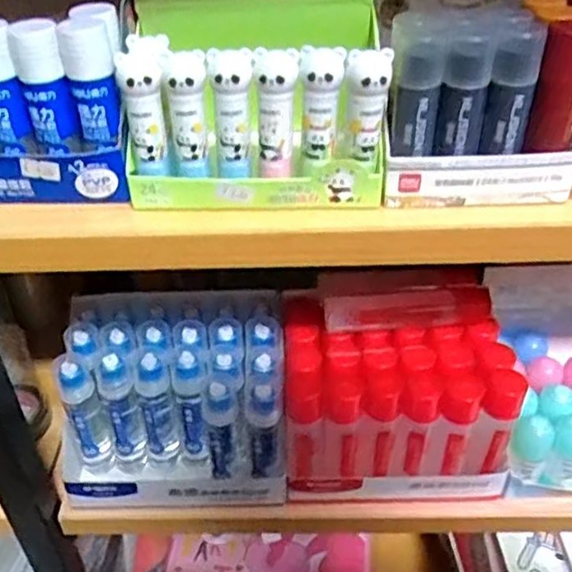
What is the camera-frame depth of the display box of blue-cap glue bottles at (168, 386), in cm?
52.8
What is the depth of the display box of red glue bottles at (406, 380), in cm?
51.1
